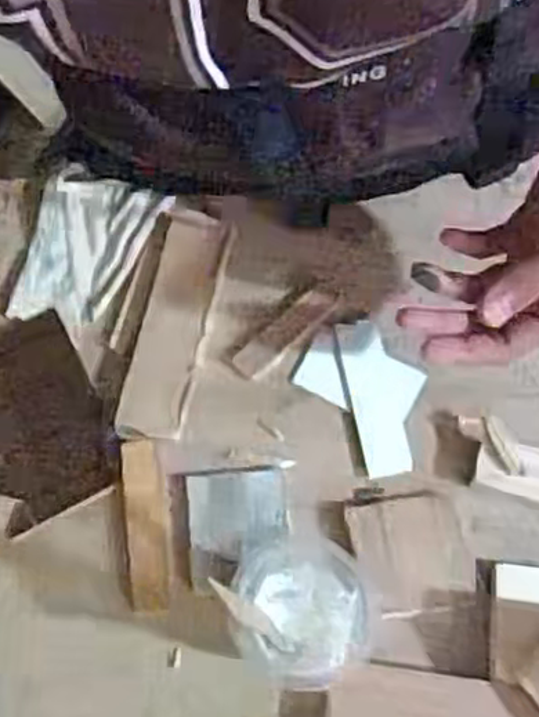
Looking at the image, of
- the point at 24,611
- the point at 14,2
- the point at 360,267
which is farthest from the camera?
the point at 360,267

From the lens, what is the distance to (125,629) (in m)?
0.54

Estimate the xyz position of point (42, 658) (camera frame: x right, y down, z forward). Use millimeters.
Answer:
(-135, 177, 532)

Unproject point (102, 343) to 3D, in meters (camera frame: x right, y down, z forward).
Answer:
(-0.113, -0.011, 0.604)

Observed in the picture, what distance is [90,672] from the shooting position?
0.53 metres

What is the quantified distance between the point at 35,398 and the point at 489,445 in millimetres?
289

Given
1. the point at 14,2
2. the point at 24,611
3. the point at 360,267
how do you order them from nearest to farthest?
the point at 14,2
the point at 24,611
the point at 360,267

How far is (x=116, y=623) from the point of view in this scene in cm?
53.8

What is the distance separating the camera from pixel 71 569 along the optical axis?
55.2cm

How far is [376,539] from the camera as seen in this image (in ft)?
1.84

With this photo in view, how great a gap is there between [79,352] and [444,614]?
0.28m

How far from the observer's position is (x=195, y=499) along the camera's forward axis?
22.24 inches

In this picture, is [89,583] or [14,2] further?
[89,583]

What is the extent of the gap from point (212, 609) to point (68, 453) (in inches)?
5.26

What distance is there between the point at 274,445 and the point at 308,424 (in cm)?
2.7

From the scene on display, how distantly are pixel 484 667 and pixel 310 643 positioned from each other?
9.7 centimetres

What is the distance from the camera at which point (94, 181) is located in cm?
64.7

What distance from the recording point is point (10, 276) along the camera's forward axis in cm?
62.3

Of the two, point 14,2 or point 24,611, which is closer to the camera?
point 14,2

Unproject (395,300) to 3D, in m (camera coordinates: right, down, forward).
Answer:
(0.085, -0.041, 0.634)

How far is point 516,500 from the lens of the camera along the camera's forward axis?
1.890 feet

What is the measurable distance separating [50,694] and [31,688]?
0.040 feet
